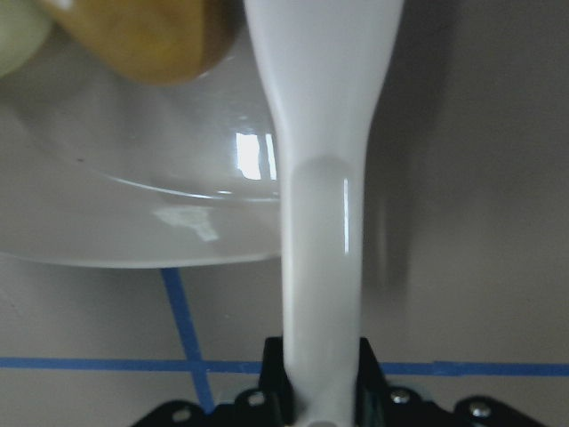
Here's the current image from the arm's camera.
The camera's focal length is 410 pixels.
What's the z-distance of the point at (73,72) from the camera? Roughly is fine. about 16 cm
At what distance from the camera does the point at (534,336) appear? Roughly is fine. about 21 cm
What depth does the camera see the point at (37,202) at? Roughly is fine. about 18 cm
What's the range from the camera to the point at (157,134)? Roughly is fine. about 17 cm
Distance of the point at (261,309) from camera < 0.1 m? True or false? false
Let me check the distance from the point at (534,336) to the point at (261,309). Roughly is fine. about 14 cm
